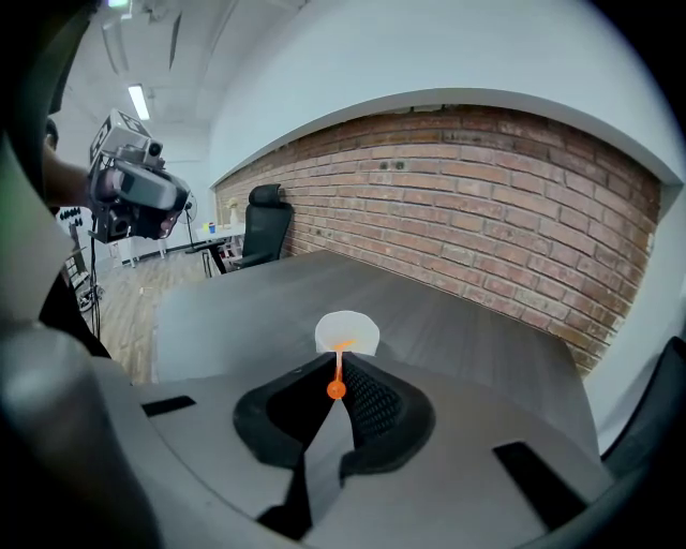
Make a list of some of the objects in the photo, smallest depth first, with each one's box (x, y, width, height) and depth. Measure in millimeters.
- white cup: [315, 311, 64, 45], 272 mm
- black office chair: [196, 183, 97, 90], 1138 mm
- white desk: [195, 223, 50, 18], 1487 mm

